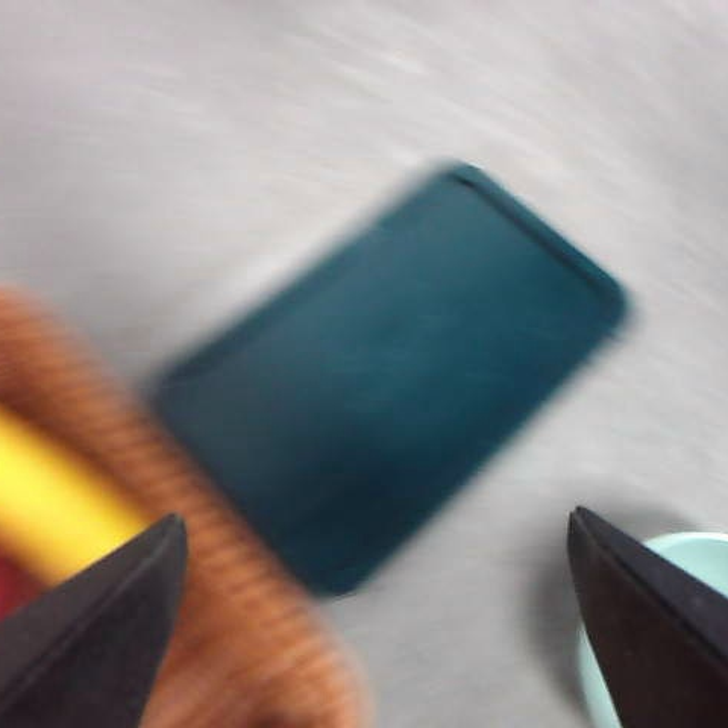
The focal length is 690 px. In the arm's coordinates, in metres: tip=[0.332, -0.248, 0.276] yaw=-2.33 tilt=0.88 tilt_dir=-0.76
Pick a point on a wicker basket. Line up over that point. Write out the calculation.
Wicker basket: pixel (252, 660)
Spot straight below the gripper: (386, 677)
Offset right in the picture ≈ -0.063 m
Offset up in the picture ≈ 0.007 m
Picture right, in the arm's axes = (cos(yaw), sin(yaw)) = (cos(-2.33), sin(-2.33)) = (-0.688, -0.725)
Picture up, in the arm's axes = (-sin(yaw), cos(yaw)) = (0.725, -0.688)
Move = offset right × picture right + offset up × picture up = -0.063 × (-0.688, -0.725) + 0.007 × (0.725, -0.688) = (0.048, 0.041) m
Goal = tip + move = (0.332, -0.248) + (0.048, 0.041) = (0.380, -0.207) m
Length of the move = √(0.048² + 0.041²) = 0.063 m
Lined up before the move (within 0.02 m)? 0.063 ≥ 0.02, so no
